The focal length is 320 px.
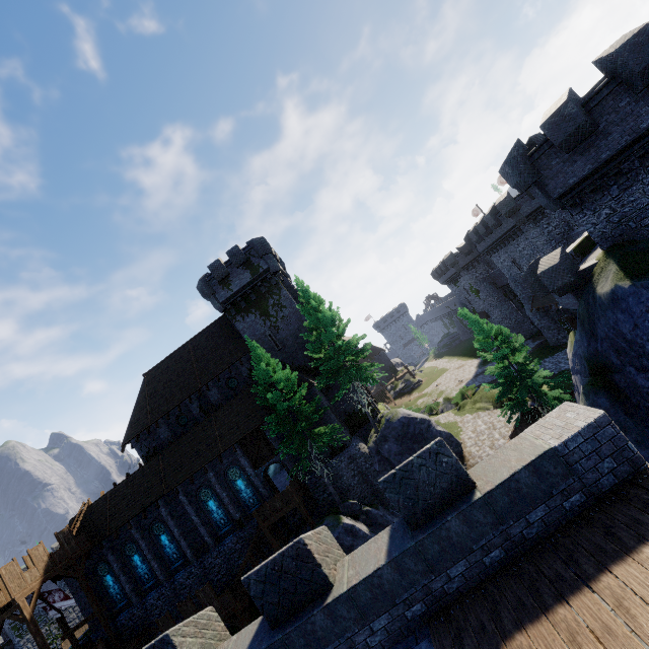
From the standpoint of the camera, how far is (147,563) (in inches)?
1068

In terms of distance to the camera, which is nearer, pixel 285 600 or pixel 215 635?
pixel 285 600

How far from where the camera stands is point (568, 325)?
122 feet

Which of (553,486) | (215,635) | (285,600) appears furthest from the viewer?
(215,635)

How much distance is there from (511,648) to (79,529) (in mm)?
37170

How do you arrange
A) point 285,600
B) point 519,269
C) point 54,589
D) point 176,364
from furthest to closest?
point 519,269, point 176,364, point 54,589, point 285,600

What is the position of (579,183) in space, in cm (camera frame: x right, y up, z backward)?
(1208, 670, -1538)

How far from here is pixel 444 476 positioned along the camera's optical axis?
217 inches

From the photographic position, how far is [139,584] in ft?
88.7

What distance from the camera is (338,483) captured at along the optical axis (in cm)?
2550

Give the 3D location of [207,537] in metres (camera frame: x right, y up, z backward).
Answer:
(-9.51, -17.33, -26.34)

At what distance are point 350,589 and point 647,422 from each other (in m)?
16.3

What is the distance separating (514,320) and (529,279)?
3194 cm

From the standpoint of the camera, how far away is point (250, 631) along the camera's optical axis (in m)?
6.04

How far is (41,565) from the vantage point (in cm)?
2284

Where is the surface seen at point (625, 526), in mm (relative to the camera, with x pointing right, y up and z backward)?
(4068, -2737, -4391)

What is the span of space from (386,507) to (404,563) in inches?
856

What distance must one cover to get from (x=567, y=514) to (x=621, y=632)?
1733 millimetres

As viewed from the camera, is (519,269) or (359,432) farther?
(519,269)

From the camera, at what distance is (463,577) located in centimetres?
512

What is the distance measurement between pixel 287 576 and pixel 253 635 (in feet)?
4.63

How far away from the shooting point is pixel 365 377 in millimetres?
23766

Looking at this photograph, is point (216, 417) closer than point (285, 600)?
No
